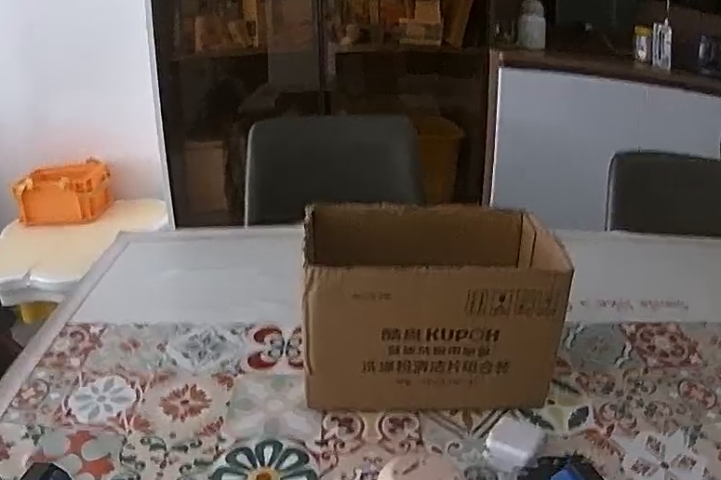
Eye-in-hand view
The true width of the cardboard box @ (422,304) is 23cm.
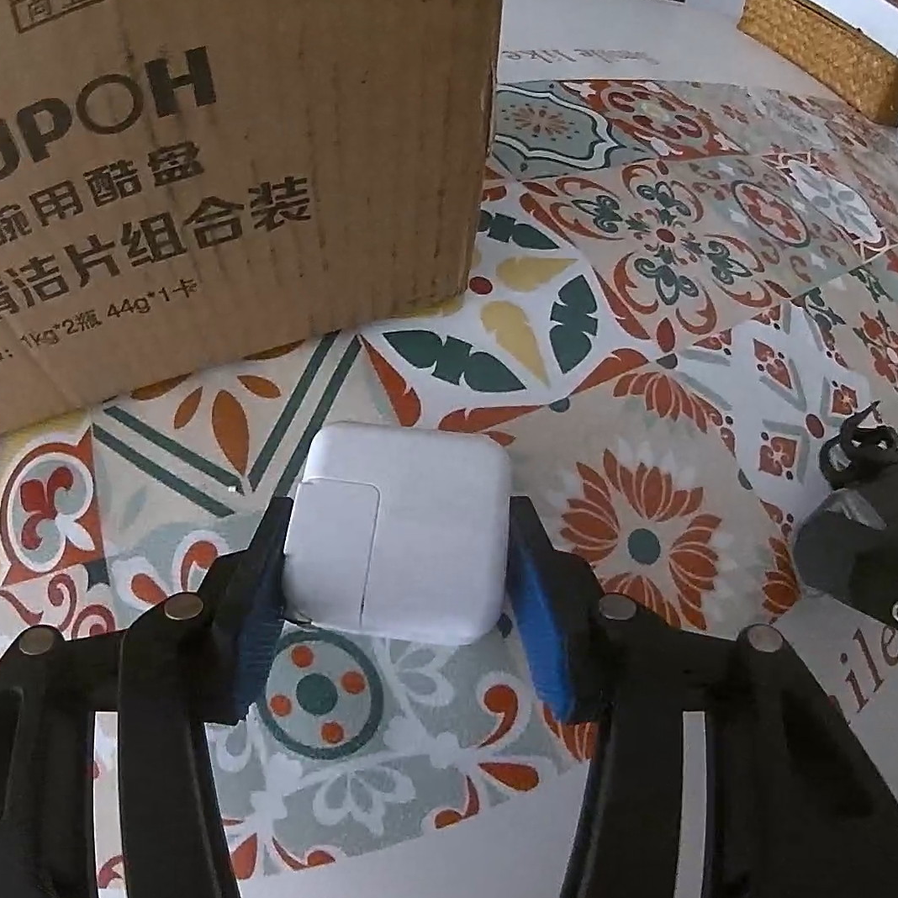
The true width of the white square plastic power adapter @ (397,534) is 4cm.
